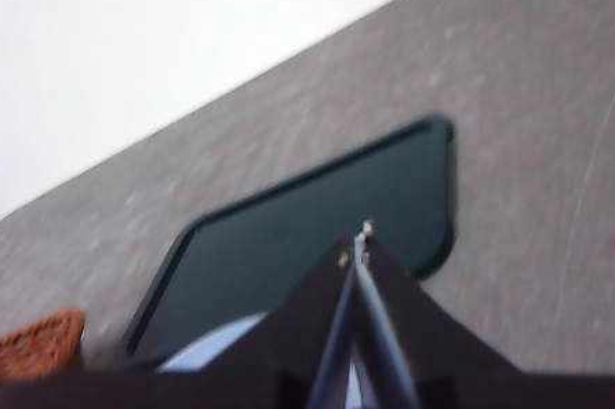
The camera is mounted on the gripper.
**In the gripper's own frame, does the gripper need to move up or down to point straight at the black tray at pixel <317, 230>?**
Down.

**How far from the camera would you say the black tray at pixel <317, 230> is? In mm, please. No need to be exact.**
431mm.

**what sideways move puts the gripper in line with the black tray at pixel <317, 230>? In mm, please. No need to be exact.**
Left 27mm.

